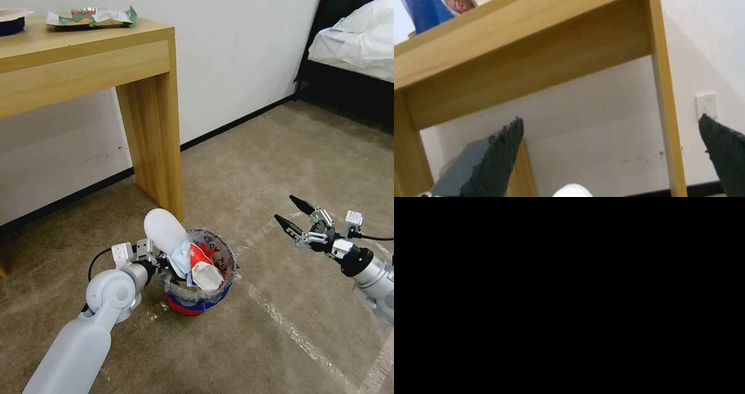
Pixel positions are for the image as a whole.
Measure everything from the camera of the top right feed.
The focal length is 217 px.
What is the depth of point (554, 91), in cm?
116.3
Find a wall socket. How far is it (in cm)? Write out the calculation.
Pixel: (707, 105)
Edge pixels: (695, 106), (716, 105)
Span in pixels = sqrt((716 - 695)^2 + (106 - 105)^2) = 21 px
True span ≈ 9.6 cm
Depth = focal length * true span / span in pixels = 217 * 9.6 / 21 = 99.2 cm
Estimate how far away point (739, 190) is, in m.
0.094
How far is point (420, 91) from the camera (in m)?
1.193
